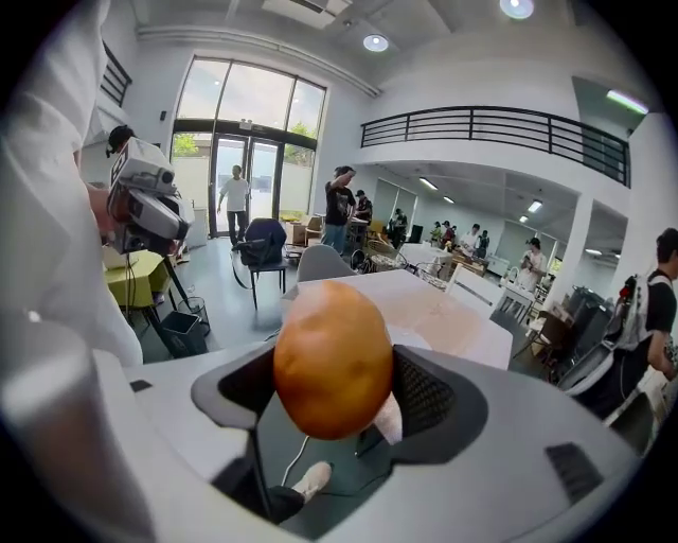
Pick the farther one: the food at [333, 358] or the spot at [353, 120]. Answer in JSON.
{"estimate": "spot at [353, 120]"}

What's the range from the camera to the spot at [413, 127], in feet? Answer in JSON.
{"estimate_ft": 9.2}

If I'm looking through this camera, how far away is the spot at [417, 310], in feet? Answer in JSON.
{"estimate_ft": 1.9}

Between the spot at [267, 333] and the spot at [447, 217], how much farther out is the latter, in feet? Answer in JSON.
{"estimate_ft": 12.8}

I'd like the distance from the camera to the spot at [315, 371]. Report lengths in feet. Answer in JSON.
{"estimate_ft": 0.3}

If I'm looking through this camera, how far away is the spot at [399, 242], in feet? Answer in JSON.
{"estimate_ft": 17.6}

